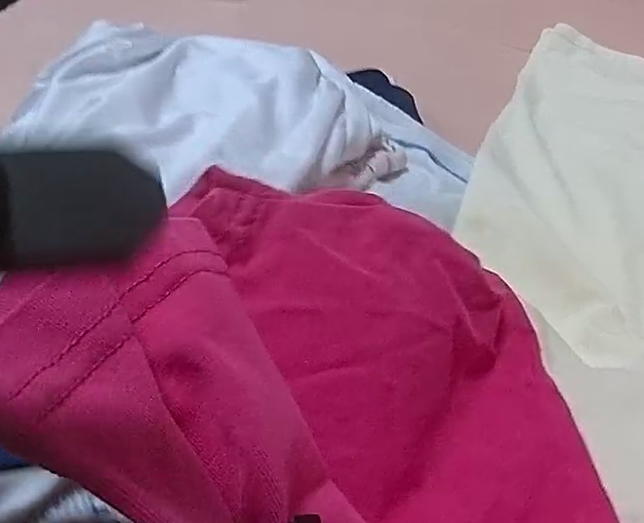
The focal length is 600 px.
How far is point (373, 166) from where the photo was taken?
0.271 m

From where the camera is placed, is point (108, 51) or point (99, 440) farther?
point (108, 51)

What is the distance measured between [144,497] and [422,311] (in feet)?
0.314

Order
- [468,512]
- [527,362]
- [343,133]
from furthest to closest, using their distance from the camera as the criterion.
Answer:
[343,133] > [527,362] > [468,512]

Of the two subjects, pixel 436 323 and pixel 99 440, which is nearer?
pixel 99 440

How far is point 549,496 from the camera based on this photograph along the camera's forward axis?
14.5 centimetres

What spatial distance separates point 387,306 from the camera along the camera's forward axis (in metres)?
0.154

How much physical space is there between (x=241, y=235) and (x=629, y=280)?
0.202 metres

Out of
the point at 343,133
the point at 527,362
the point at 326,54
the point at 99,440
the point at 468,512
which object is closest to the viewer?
the point at 99,440

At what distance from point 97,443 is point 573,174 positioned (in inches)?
12.49

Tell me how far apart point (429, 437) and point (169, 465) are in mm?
82

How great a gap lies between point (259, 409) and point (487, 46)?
466mm

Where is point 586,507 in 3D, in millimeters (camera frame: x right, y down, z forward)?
(75, 64, 143)

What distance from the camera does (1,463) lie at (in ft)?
0.368

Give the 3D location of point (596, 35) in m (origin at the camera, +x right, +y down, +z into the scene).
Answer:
(0.264, -0.225, 0.502)

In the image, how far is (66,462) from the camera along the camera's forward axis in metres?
0.082

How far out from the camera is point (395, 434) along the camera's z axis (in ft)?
0.469

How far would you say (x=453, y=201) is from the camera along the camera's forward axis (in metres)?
0.279

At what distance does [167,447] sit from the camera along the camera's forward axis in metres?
0.087

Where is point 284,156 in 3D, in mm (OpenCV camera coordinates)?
(-14, -41, 229)

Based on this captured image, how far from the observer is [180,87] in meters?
0.267

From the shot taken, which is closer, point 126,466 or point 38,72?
point 126,466

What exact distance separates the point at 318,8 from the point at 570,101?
0.981 feet
